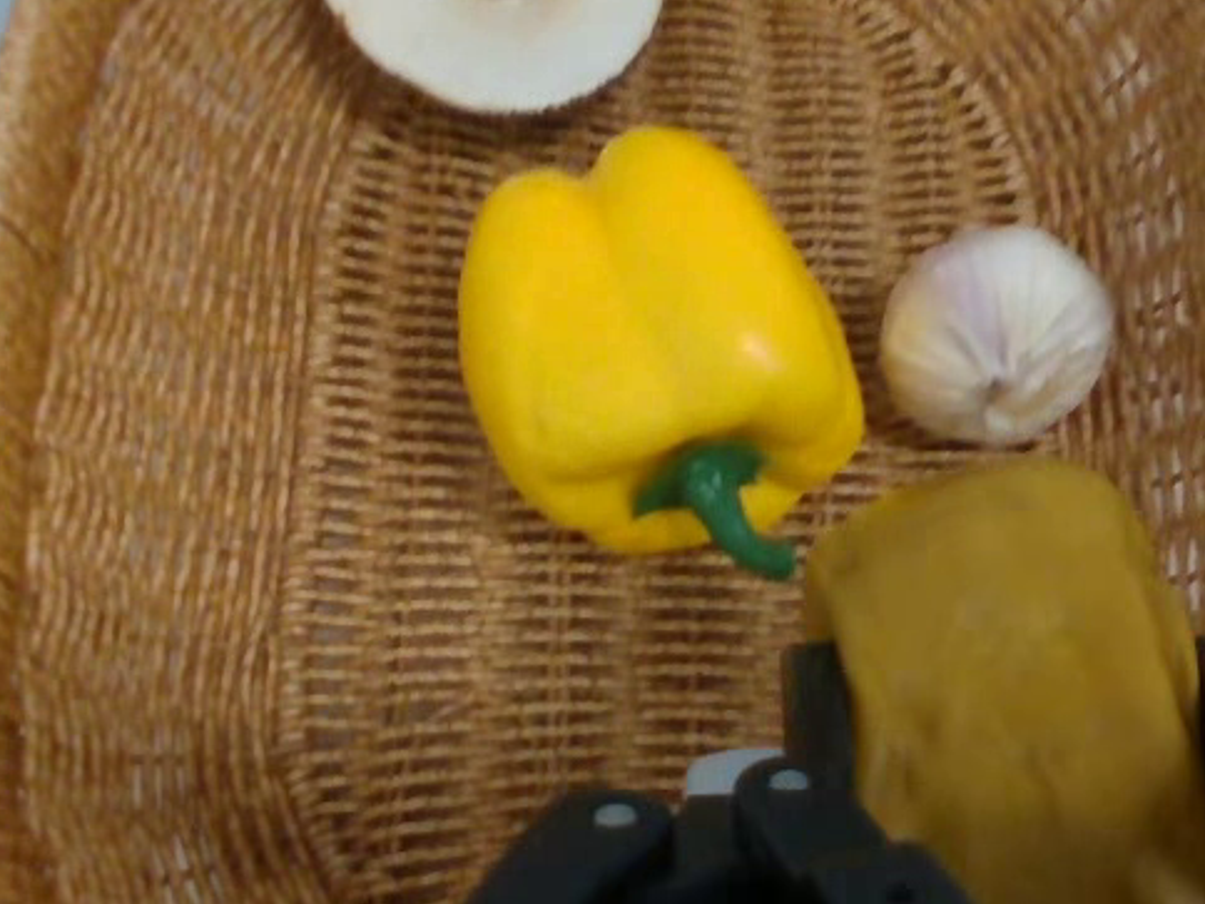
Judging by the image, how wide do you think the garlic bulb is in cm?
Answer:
The garlic bulb: about 4.8 centimeters.
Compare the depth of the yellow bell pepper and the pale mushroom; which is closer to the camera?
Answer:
That would be the yellow bell pepper.
